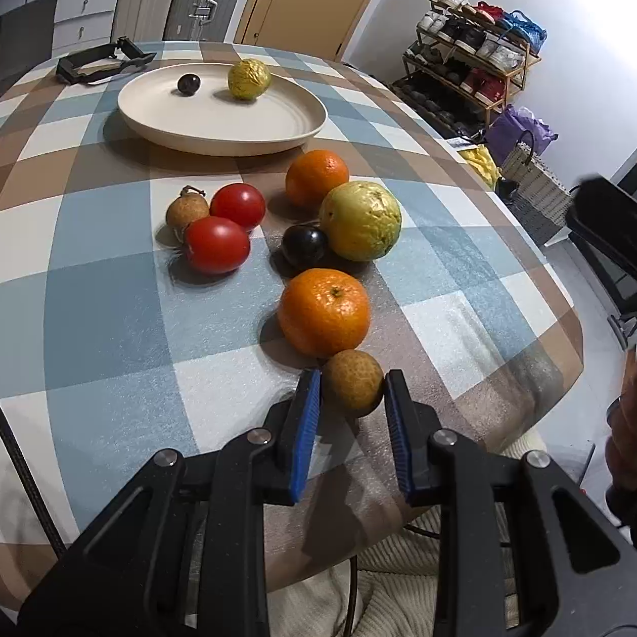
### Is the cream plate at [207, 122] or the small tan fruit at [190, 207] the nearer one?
the small tan fruit

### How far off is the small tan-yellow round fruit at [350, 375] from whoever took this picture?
4.5 in

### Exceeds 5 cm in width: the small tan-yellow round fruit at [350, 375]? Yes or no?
no

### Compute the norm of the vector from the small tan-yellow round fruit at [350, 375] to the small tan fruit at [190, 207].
4.4 in

